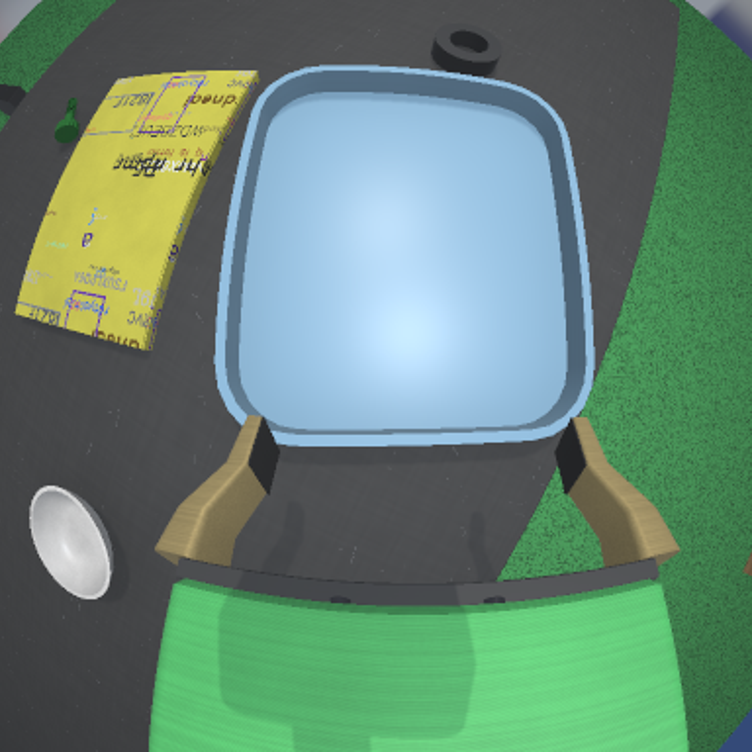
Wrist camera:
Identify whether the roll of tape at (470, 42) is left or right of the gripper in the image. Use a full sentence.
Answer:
With respect to the fingers, the roll of tape at (470, 42) is located on the right.
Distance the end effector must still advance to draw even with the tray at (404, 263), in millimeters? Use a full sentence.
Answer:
In the gripper's forward direction, the gap from the tips to the tray at (404, 263) measures 130 millimeters.
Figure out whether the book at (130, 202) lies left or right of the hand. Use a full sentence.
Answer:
Aligning the TCP with the book at (130, 202) requires a shift to the left.
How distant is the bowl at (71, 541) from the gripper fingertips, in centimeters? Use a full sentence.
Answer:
The distance from the fingertips to the bowl at (71, 541) is 28 centimeters.
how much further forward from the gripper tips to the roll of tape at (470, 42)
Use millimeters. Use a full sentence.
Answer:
Only counting the approach direction, the roll of tape at (470, 42) is forward of the fingertip plane by 287 millimeters.
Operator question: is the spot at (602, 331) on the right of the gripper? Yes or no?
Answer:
Yes.
